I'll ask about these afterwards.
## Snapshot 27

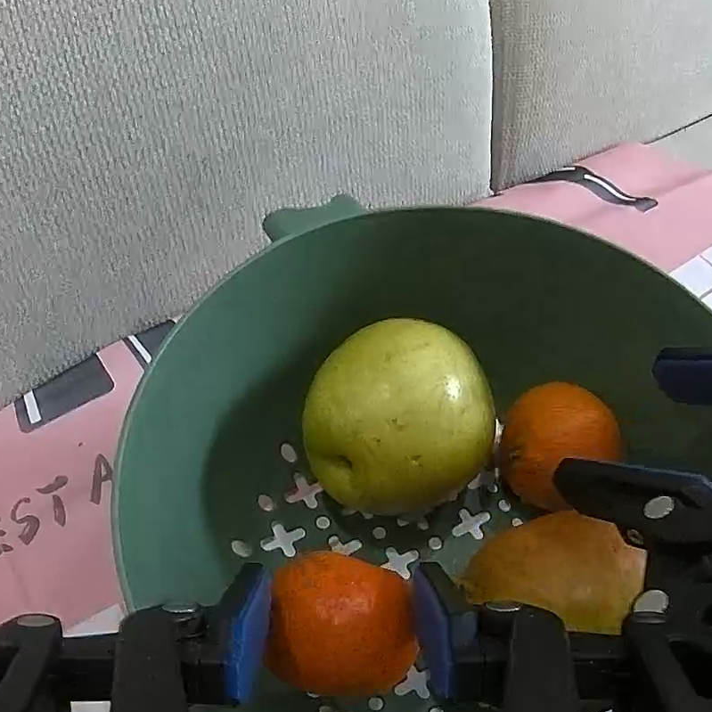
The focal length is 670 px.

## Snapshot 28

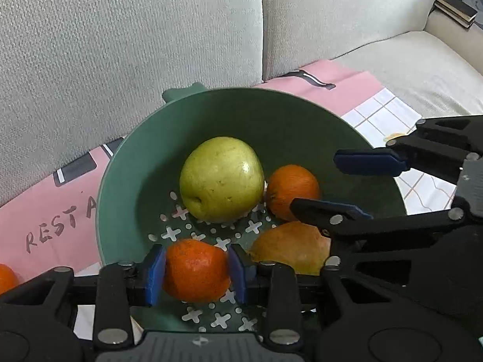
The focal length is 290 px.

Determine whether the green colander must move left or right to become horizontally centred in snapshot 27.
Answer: right
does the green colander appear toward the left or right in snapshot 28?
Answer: left
